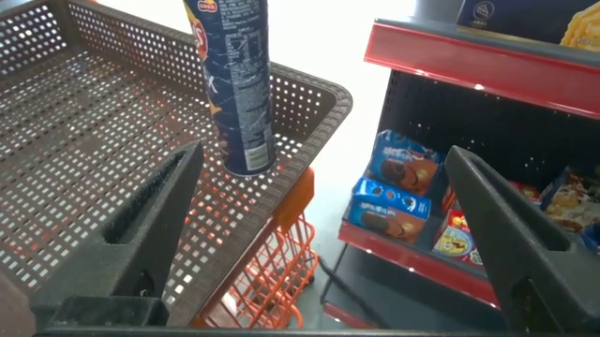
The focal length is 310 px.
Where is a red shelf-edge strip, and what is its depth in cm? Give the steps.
Pixel: (532, 79)
Opposite edges: (482, 88), (490, 46)
Size in pixels = √((490 − 482)² + (88 − 46)²) = 43 px
Physical size ≈ 4.0 cm
Distance = focal length × physical size ÷ size in pixels = 310 × 4.0 ÷ 43 = 28.8 cm
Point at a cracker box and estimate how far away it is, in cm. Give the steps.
Pixel: (388, 210)
Opposite edges: (352, 197), (424, 222)
Size in pixels = √((424 − 352)² + (222 − 197)²) = 76 px
Physical size ≈ 13.9 cm
Distance = focal length × physical size ÷ size in pixels = 310 × 13.9 ÷ 76 = 56.7 cm
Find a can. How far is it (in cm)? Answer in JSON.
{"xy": [228, 21], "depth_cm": 21.5}
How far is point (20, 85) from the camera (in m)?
0.474
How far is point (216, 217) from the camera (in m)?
0.327
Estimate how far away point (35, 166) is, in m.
0.378
